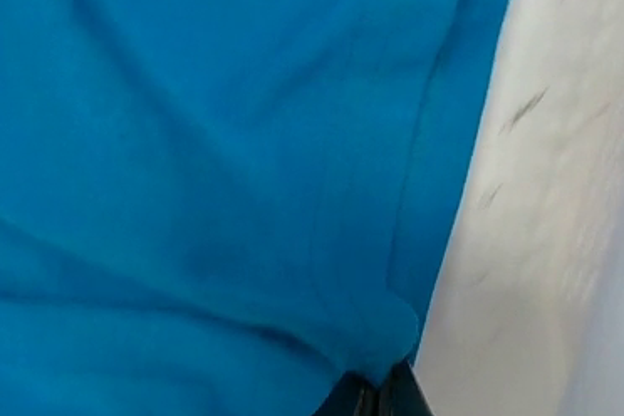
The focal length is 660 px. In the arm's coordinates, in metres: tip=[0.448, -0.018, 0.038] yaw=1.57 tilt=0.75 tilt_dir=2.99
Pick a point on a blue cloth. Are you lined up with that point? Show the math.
Blue cloth: at (176, 118)
Where the gripper would land if lowered straight down: (374, 352)
Error right in the picture ~ -0.048 m
Error up in the picture ~ 0.059 m
Picture right, in the arm's axes = (cos(yaw), sin(yaw)) = (cos(1.57), sin(1.57)) = (0.001, 1.000)
Picture up, in the arm's axes = (-sin(yaw), cos(yaw)) = (-1.000, 0.001)
Move = error right * picture right + error up * picture up = -0.048 * (0.001, 1.000) + 0.059 * (-1.000, 0.001) = (-0.059, -0.048) m
New position = tip + move = (0.448, -0.018) + (-0.059, -0.048) = (0.389, -0.066) m
Distance to move = sqrt((-0.059)**2 + (-0.048)**2) = 0.076 m
Lined up (within 0.02 m)? 0.076 >= 0.02, so no
